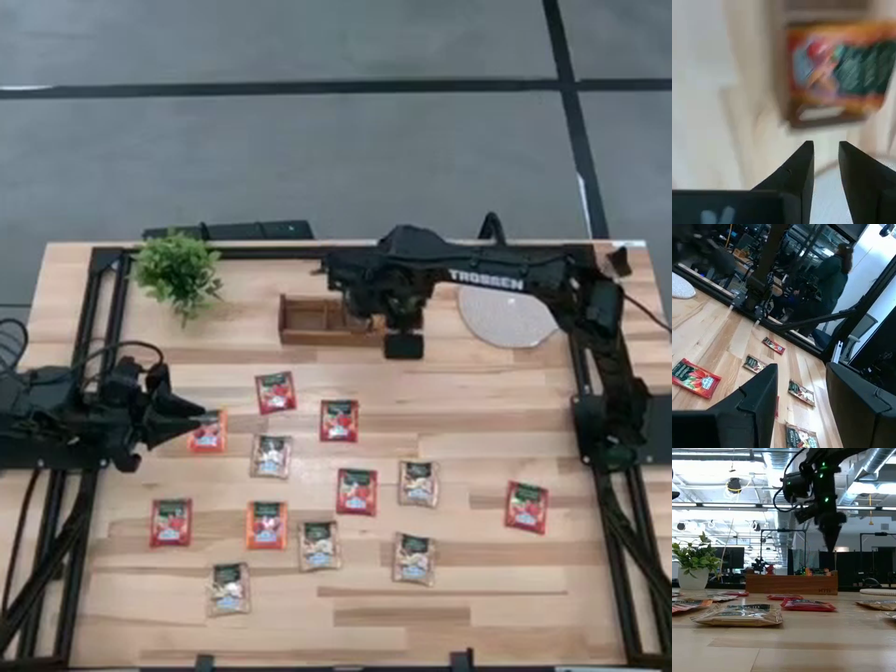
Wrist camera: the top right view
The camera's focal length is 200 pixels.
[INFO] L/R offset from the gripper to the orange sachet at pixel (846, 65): Right 2 centimetres
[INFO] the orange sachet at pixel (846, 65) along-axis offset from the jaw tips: 7 centimetres
